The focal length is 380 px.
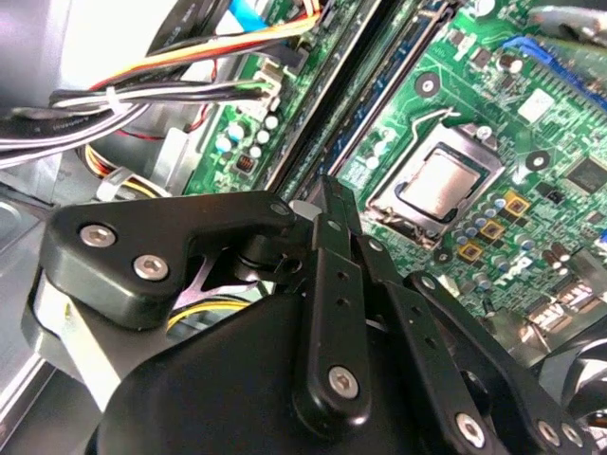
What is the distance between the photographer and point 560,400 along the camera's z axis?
0.19 metres

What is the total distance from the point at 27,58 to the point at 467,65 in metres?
0.22

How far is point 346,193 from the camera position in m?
0.16

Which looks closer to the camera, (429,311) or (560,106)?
(429,311)

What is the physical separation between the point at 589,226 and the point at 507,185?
0.06 m

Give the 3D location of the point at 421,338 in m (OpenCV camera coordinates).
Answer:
(0.027, 0.026, 0.086)

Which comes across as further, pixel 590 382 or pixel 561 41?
pixel 590 382

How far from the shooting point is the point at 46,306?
0.08m

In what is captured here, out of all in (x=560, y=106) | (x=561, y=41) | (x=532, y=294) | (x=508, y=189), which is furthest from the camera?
(x=532, y=294)

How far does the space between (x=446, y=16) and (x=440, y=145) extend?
6.0 centimetres

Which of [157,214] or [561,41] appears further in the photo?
[561,41]

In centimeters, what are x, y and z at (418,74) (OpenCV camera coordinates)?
(5.5, -7.1, 17.7)

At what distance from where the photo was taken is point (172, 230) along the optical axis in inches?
3.43

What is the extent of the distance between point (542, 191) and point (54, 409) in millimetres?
291

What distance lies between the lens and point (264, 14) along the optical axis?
0.547ft

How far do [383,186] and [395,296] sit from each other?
0.12 metres

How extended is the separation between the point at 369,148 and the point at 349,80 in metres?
0.04

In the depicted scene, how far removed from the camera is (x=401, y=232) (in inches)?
8.74

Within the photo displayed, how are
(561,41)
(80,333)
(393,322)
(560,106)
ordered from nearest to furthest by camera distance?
1. (80,333)
2. (393,322)
3. (561,41)
4. (560,106)

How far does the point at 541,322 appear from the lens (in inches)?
9.94

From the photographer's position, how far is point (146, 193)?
0.640ft

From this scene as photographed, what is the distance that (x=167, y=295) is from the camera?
0.236 feet

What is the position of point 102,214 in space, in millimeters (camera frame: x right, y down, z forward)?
(-43, -2, 81)
